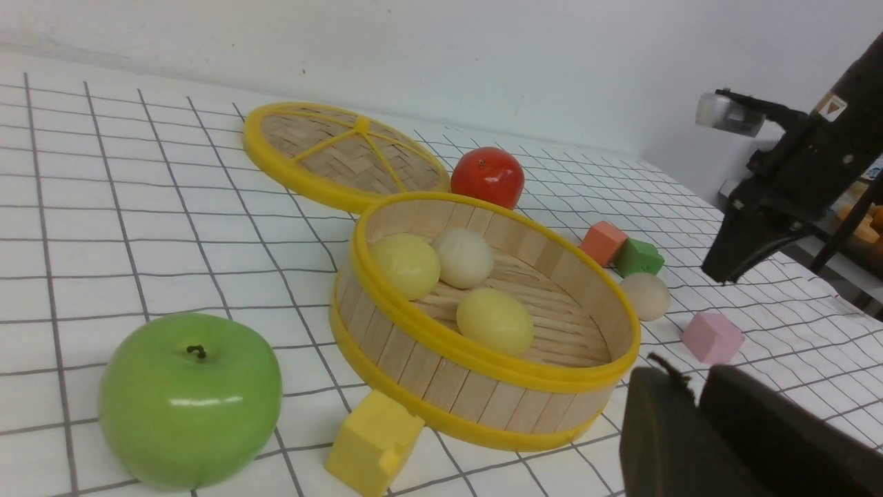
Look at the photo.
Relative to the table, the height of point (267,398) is 5.2 cm.
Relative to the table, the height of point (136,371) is 5.9 cm.
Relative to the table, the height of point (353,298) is 3.4 cm.
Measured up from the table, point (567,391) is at 5.5 cm.
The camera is 26.9 cm above the table.
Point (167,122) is 0.0 cm above the table.
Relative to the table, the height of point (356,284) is 4.4 cm.
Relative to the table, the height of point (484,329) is 4.7 cm.
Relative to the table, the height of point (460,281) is 3.3 cm.
